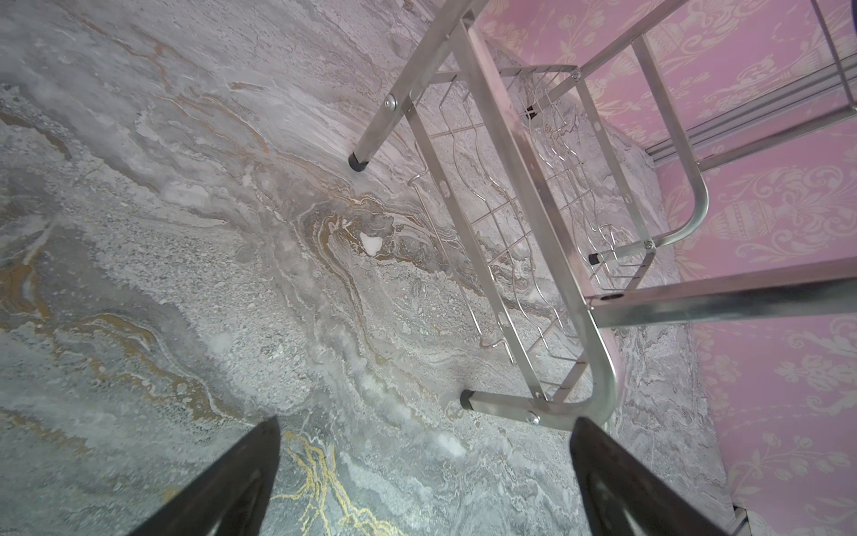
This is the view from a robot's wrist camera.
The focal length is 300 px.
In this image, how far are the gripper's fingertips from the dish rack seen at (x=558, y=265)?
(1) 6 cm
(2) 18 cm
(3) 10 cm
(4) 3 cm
(3)
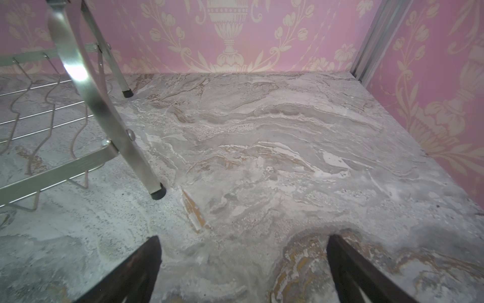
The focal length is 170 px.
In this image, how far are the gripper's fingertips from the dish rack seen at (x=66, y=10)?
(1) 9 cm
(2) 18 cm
(2)
